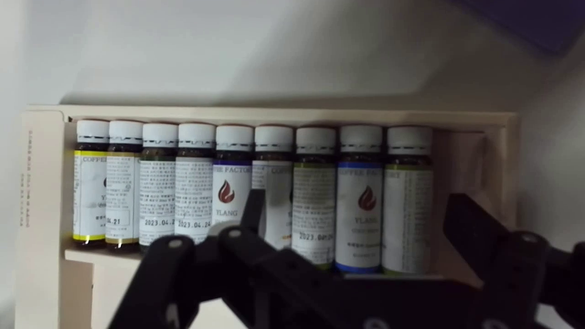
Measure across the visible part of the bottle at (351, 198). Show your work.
Physical size ≈ 2.2 cm
Opposite edges: (336, 198), (381, 199)
Size in the image = √((381 - 336)² + (199 - 198)²) = 45 px
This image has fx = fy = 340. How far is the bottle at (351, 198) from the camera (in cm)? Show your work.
Distance = focal length × physical size / size in the image = 340 × 2.2 / 45 = 16.6 cm
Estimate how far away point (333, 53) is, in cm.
19.2
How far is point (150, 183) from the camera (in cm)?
19.2
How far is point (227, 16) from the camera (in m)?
0.207
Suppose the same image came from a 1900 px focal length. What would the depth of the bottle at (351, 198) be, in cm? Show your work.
Distance = focal length × physical size / size in the image = 1900 × 2.2 / 45 = 92.9 cm
